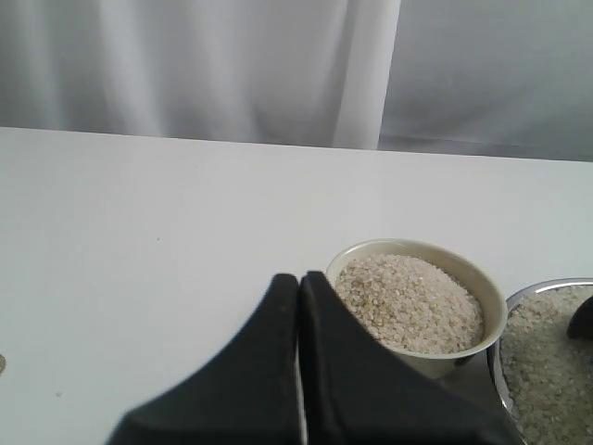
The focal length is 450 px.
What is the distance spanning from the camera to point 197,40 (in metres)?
0.647

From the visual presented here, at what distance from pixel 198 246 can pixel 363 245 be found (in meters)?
0.172

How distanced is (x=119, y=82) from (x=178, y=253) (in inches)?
13.89

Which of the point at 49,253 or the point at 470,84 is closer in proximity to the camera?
the point at 49,253

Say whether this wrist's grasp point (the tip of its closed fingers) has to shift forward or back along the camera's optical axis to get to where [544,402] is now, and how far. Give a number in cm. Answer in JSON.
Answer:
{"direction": "forward", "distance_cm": 15.4}

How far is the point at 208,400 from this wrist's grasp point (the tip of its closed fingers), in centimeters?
6.1

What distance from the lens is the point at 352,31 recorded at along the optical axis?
24.52 inches

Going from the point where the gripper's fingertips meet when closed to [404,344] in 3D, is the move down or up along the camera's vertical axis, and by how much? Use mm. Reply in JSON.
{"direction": "down", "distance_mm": 62}

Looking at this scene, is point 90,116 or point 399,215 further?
point 90,116

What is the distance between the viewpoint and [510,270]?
0.429 meters

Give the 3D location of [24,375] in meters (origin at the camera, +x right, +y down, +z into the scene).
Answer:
(-0.191, 0.123, 0.325)

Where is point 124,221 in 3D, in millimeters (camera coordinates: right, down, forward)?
(-181, 20, 489)

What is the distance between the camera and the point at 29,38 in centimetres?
65.6

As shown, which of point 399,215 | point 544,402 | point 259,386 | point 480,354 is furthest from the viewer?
point 399,215

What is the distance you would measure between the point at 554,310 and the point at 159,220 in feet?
1.222

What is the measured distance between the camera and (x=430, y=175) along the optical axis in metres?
0.591

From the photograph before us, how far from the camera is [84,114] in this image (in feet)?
2.358

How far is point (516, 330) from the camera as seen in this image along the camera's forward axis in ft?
1.049

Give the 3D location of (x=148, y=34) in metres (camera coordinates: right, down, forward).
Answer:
(-0.206, -0.235, 0.647)

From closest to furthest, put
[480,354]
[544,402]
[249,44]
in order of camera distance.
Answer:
[544,402] → [480,354] → [249,44]

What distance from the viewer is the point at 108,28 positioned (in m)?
0.634

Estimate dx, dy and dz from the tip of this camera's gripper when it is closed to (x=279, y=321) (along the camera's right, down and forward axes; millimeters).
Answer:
(-5, -8, -30)

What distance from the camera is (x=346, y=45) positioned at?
25.05 inches

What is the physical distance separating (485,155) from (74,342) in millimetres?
646

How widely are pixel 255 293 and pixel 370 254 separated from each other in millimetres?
105

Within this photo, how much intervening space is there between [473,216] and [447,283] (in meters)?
0.185

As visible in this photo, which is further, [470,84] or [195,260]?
[470,84]
